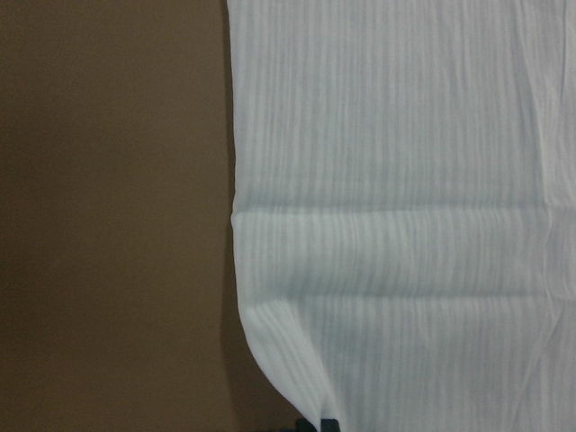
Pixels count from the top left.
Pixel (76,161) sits 18.1 cm from the camera.
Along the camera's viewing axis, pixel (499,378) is 18.5 cm out.
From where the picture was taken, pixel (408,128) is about 19.7 cm away.
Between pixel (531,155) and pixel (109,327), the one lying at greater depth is pixel (531,155).
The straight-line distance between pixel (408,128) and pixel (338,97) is 3.6 cm.
